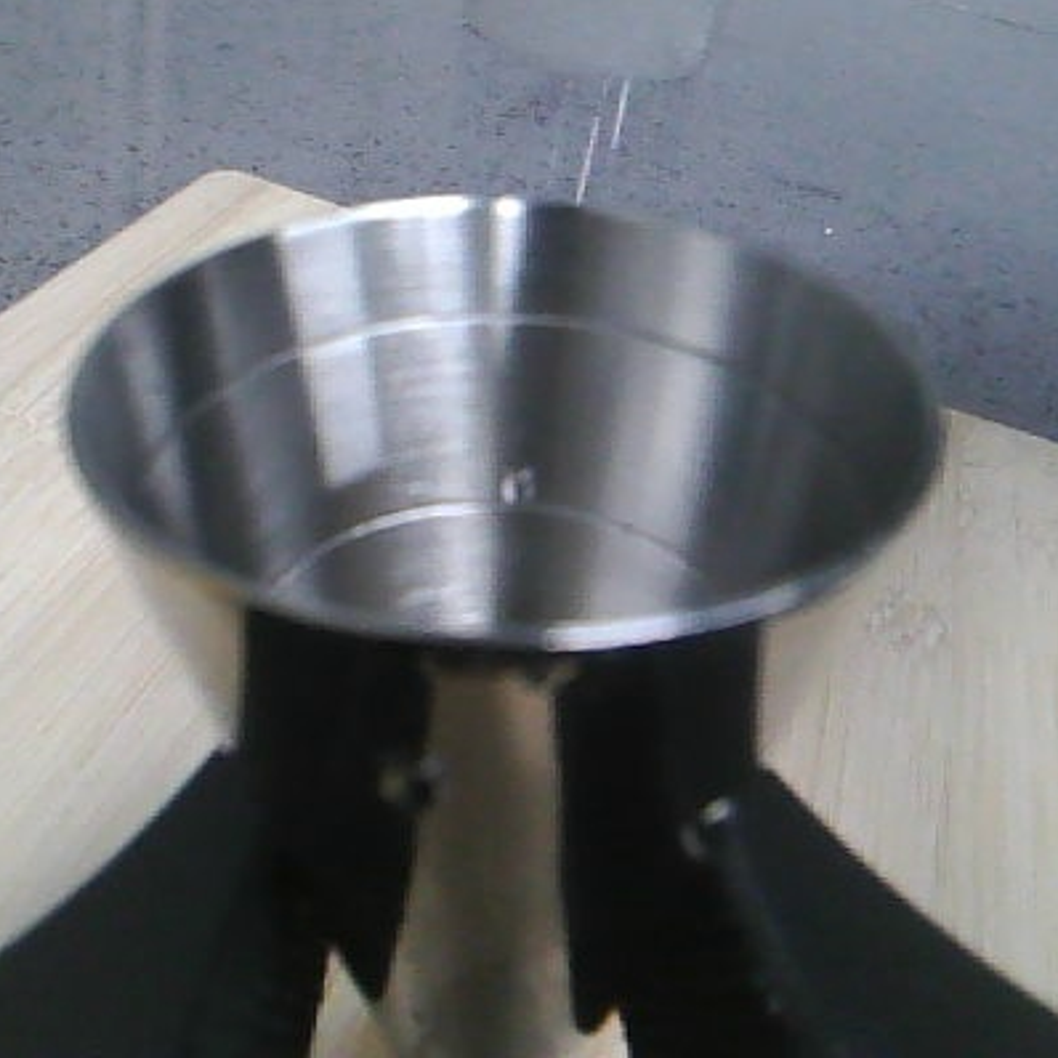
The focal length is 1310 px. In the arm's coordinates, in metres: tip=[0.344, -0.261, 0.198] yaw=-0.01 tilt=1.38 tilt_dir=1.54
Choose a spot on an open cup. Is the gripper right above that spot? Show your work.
Open cup: at (509, 447)
Going straight down, the gripper lands at: (480, 739)
Error right in the picture ≈ -0.001 m
Error up in the picture ≈ 0.014 m
Picture right, in the arm's axes = (cos(yaw), sin(yaw)) = (cos(-0.01), sin(-0.01)) = (1.000, -0.010)
Picture up, in the arm's axes = (-sin(yaw), cos(yaw)) = (0.010, 1.000)
Move = error right × picture right + error up × picture up = -0.001 × (1.000, -0.010) + 0.014 × (0.010, 1.000) = (-0.001, 0.014) m
Goal = tip + move = (0.344, -0.261) + (-0.001, 0.014) = (0.343, -0.247) m
Length of the move = √((-0.001)² + 0.014²) = 0.014 m
Lined up (within 0.02 m)? 0.014 < 0.02, so yes
